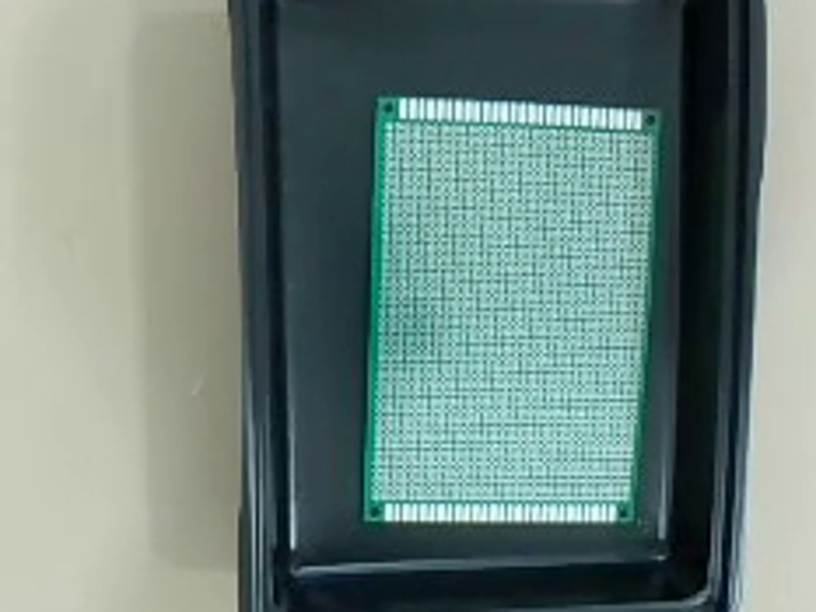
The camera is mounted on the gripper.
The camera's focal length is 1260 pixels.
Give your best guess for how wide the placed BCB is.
Roughly 7.9 cm.

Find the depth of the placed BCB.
Roughly 34.8 cm.

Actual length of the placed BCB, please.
Roughly 11.9 cm.

